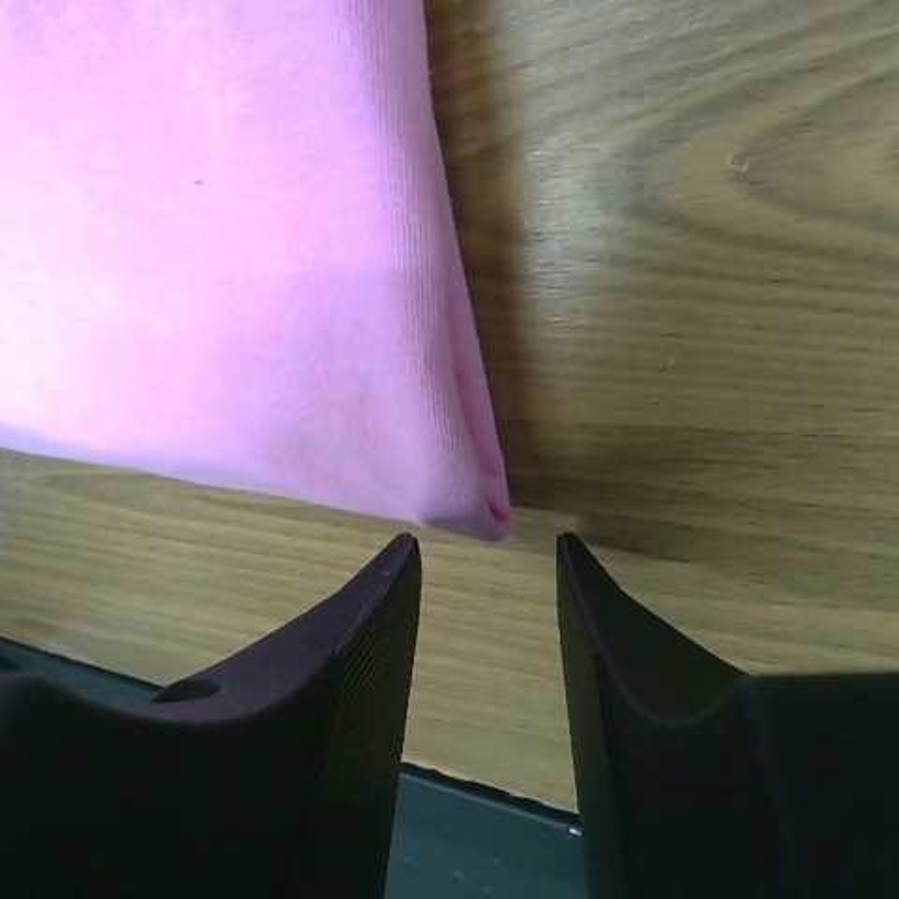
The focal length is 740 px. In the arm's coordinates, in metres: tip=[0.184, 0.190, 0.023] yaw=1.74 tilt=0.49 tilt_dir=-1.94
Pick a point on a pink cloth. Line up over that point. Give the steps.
Pink cloth: at (186, 270)
Going straight down, the gripper lands at: (487, 545)
Offset right in the image ≈ -0.055 m
Offset up in the image ≈ 0.053 m
Image right, in the arm's axes = (cos(yaw), sin(yaw)) = (cos(1.74), sin(1.74)) = (-0.168, 0.986)
Image up, in the arm's axes = (-sin(yaw), cos(yaw)) = (-0.986, -0.168)
Move = offset right · image right + offset up · image up = -0.055 · (-0.168, 0.986) + 0.053 · (-0.986, -0.168) = (-0.043, -0.063) m
Target = tip + move = (0.184, 0.190) + (-0.043, -0.063) = (0.141, 0.127) m
Distance to move = √((-0.043)² + (-0.063)²) = 0.076 m
Lined up before the move (within 0.02 m)? 0.076 ≥ 0.02, so no
